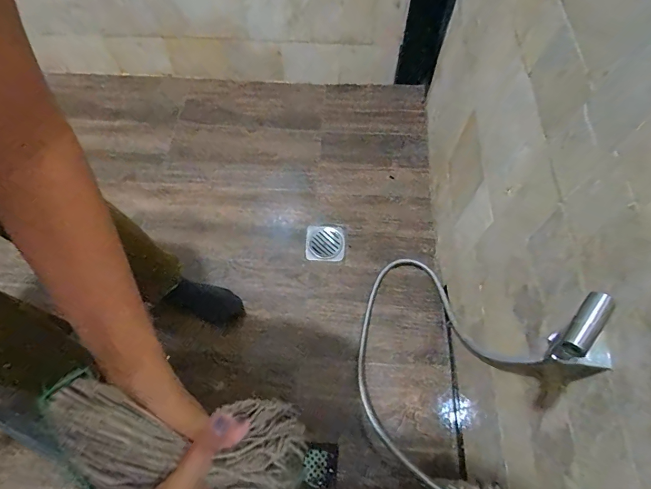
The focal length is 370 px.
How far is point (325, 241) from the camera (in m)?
1.097
